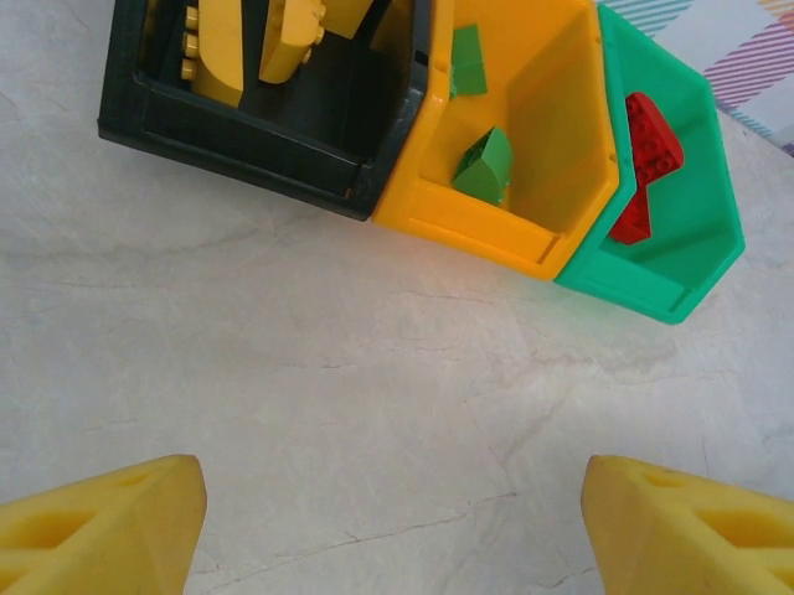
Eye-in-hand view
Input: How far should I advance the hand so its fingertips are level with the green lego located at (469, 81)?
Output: 285 mm.
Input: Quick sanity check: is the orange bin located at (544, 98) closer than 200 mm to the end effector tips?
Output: no
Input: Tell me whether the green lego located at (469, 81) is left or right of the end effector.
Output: Hmm, right.
